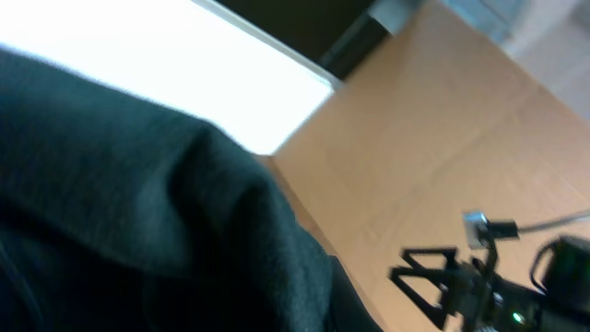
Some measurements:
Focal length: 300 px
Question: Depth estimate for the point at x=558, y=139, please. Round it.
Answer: 76cm.

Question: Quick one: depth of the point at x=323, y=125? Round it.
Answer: 110cm.

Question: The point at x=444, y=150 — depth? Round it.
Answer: 90cm.

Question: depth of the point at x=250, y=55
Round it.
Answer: 77cm.

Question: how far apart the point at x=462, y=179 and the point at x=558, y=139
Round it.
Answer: 24cm.

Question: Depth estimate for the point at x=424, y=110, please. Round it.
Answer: 92cm.

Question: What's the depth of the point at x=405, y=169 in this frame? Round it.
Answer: 96cm.

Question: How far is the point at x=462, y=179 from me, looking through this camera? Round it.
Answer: 87cm.

